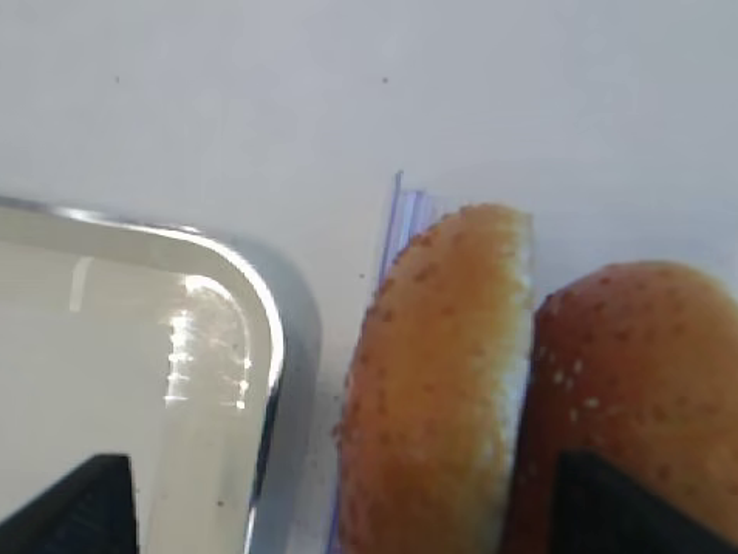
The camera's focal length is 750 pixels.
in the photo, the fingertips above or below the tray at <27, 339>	below
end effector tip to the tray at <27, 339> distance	124mm
